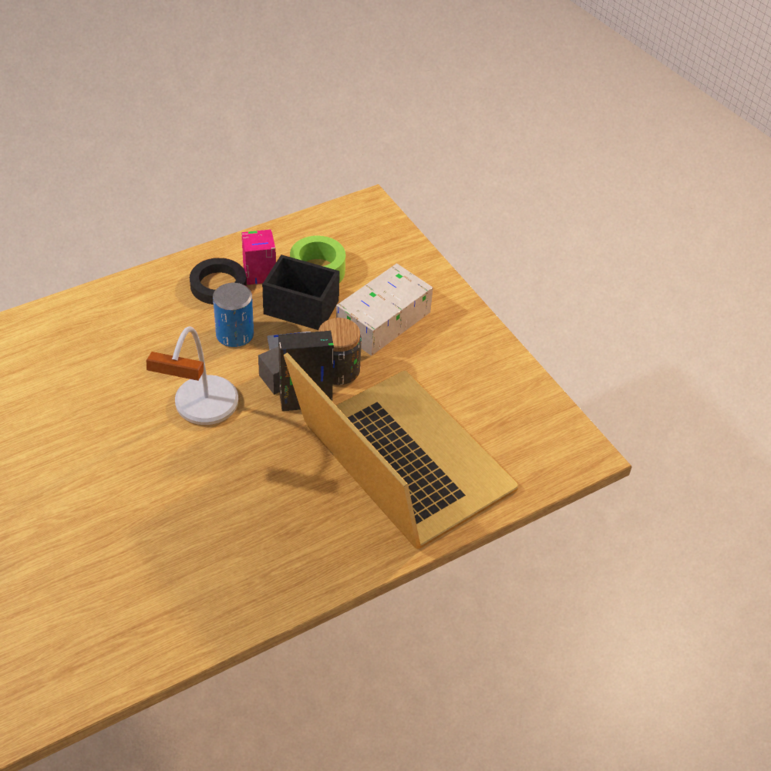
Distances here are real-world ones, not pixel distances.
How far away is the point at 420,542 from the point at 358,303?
0.531 metres

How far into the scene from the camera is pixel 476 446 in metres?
2.222

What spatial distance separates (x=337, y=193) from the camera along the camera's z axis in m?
4.128

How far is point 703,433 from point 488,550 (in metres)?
0.765

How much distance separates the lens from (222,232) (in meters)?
3.967

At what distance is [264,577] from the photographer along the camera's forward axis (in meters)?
2.028

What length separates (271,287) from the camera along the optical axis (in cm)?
237.7

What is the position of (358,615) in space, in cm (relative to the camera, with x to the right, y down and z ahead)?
(-6.8, 57.2, 303.6)

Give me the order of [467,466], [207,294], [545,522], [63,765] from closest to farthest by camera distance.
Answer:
[467,466], [207,294], [63,765], [545,522]

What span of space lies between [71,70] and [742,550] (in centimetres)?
295.3

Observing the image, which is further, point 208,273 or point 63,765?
point 63,765

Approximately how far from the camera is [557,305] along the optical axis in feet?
12.505

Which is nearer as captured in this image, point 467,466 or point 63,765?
point 467,466

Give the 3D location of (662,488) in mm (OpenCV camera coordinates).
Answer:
(760, 282, 3348)

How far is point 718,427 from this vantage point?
350.6 centimetres

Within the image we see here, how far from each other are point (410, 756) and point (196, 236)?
1.884 m

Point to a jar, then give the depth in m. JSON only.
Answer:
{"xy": [345, 349], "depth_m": 2.250}

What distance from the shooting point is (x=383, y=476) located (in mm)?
1972

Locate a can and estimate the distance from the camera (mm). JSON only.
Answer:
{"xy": [233, 314], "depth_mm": 2305}
